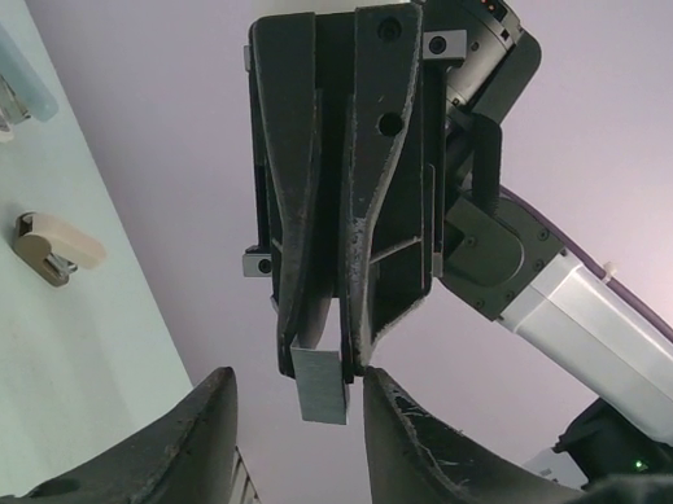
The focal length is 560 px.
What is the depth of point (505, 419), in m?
0.747
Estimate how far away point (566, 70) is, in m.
0.642
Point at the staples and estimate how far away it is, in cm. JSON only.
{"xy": [323, 384], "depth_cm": 14.1}
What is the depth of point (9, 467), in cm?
33.0
